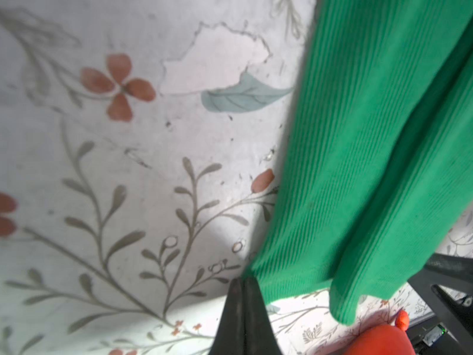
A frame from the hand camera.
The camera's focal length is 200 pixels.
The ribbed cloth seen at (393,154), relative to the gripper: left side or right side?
right
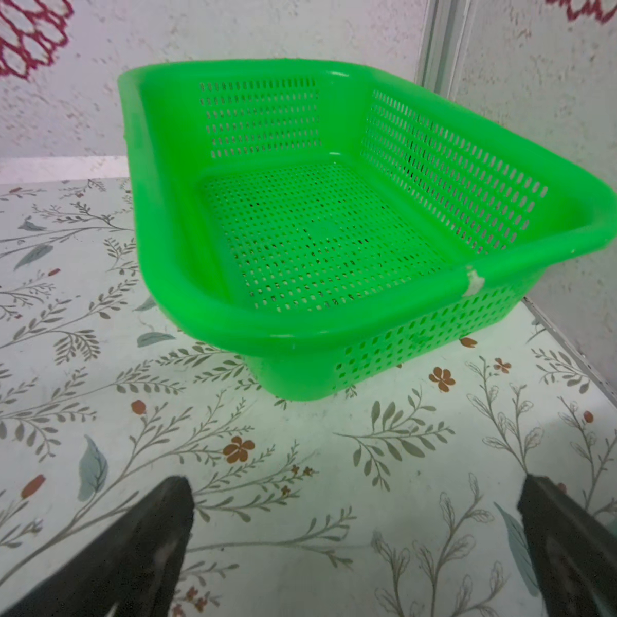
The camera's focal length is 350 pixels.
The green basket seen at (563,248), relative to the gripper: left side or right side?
right
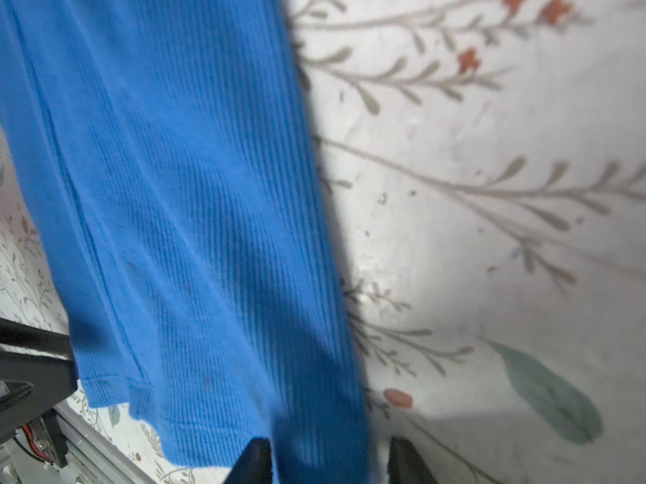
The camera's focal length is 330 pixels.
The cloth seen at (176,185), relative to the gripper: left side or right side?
left
